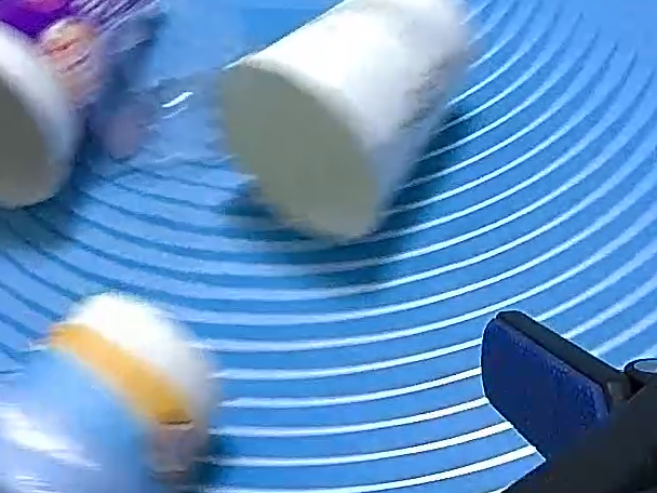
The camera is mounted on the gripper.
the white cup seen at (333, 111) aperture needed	57mm
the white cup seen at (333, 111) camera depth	236mm
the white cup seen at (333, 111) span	86mm
